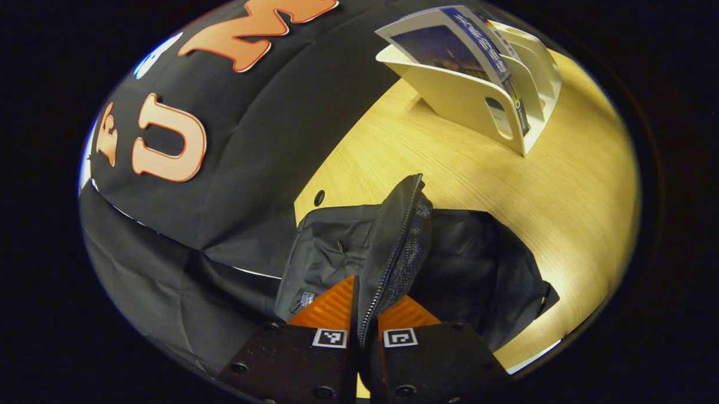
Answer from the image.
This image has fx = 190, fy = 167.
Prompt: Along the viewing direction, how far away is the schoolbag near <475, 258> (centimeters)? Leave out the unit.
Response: 17.8

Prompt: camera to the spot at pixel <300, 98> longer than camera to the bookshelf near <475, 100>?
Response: yes

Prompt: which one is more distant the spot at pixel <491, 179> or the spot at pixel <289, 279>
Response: spot at pixel <289, 279>

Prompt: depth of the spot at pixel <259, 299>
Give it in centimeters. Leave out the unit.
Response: 63.1

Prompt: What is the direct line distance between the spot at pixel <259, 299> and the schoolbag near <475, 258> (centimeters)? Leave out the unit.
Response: 83.7

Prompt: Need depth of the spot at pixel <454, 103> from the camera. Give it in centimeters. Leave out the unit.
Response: 22.6

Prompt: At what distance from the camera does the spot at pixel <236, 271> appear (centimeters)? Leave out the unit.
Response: 74.0

